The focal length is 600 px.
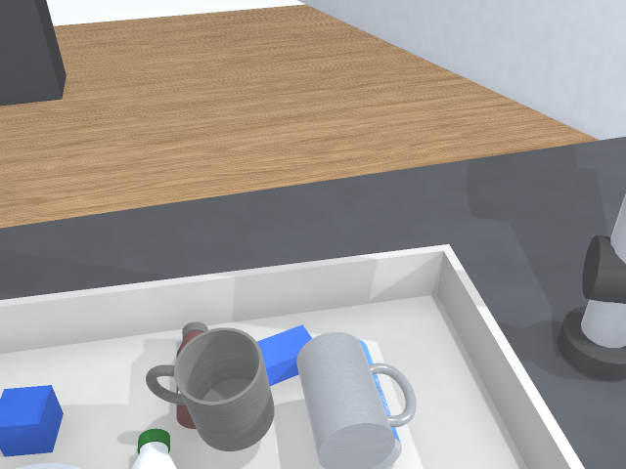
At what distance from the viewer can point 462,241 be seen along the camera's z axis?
87.3 centimetres

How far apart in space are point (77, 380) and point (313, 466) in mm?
284

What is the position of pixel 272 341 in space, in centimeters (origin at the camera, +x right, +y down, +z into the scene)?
(-4.6, 12.0, 67.3)

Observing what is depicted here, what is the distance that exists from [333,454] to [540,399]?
204 millimetres

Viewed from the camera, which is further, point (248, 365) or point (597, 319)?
point (597, 319)

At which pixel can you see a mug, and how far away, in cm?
(348, 403), 50.1 cm

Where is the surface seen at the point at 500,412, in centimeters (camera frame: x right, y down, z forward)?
(19.5, 18.6, 62.5)

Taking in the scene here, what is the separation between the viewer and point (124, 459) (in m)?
0.59

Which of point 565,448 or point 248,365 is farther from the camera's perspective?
point 248,365

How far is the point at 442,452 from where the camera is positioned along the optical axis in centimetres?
59.2

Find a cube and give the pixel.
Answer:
(28,420)

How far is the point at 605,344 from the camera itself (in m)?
0.66

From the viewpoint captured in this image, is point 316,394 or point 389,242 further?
point 389,242

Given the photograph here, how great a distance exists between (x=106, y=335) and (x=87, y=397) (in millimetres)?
86

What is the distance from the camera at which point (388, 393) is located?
651 mm

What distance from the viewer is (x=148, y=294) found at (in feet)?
2.27

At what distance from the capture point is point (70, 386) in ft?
2.18

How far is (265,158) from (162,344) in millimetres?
2115

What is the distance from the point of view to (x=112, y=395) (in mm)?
654
